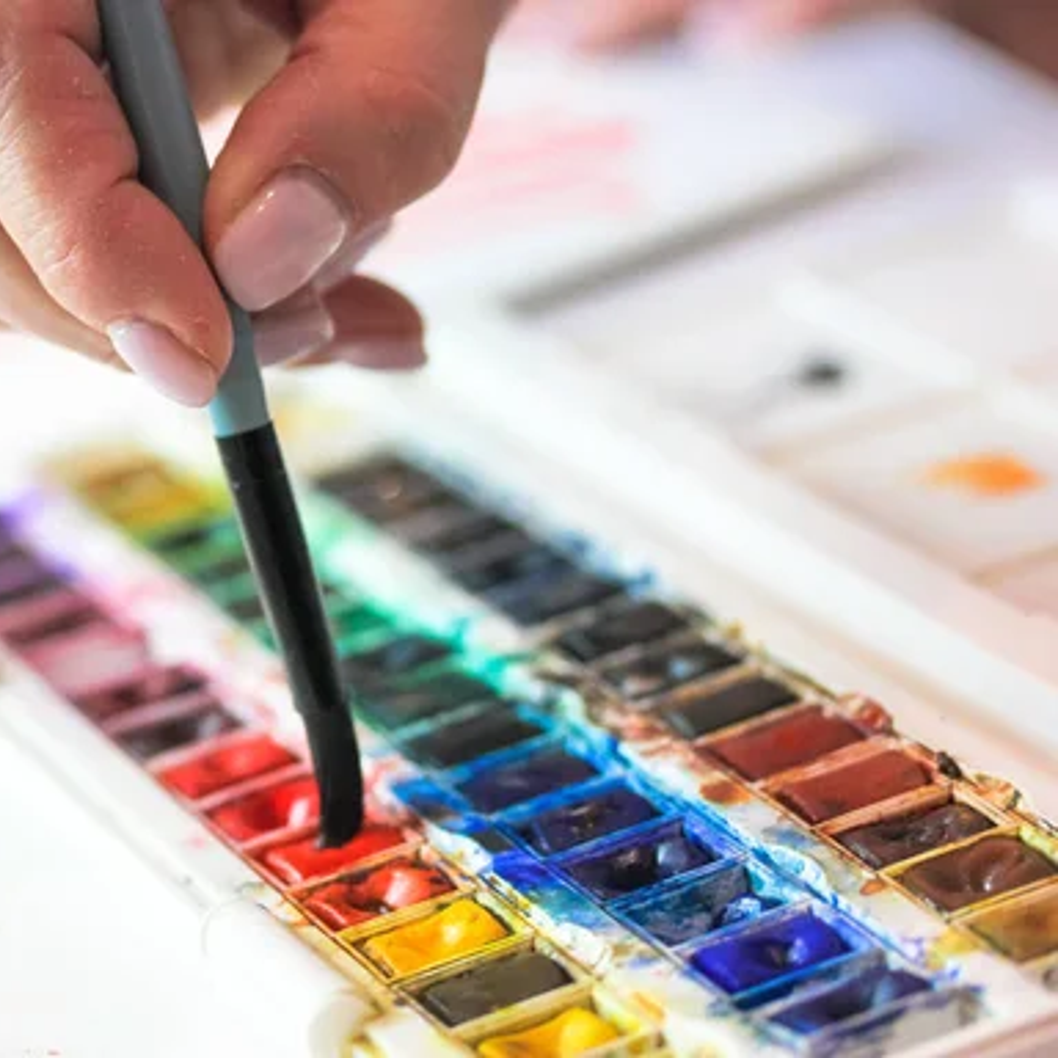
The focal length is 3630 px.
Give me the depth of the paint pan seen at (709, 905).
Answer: 356 millimeters
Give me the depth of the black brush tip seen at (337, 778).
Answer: 376 millimeters
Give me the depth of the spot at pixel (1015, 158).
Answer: 524 millimeters
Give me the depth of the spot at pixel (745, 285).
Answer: 488 millimeters
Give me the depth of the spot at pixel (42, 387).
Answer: 497 millimeters
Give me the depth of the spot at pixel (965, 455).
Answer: 433 millimeters
